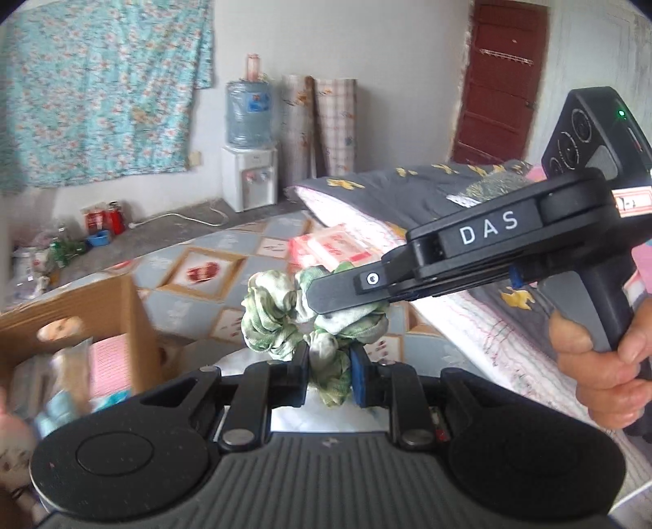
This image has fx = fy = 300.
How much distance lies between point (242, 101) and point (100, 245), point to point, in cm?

110.7 centimeters

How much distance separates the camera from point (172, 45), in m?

1.091 meters

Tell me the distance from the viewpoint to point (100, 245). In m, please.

1.352 meters

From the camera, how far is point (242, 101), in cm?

132.4 centimeters

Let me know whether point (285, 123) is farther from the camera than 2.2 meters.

No

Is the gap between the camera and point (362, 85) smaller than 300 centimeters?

Yes

